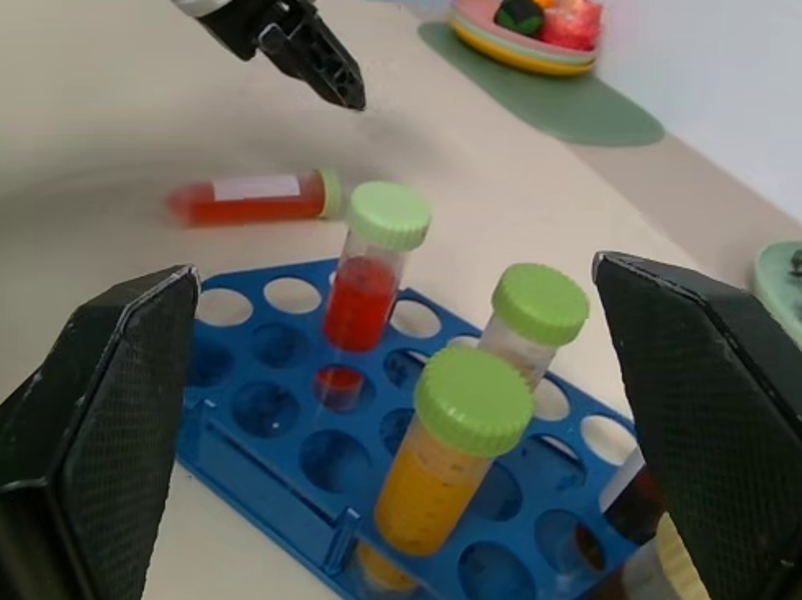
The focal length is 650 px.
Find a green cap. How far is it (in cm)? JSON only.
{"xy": [473, 402], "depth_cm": 18.6}
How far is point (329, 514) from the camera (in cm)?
23.1
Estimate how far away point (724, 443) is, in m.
0.069
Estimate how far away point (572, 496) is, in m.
0.259
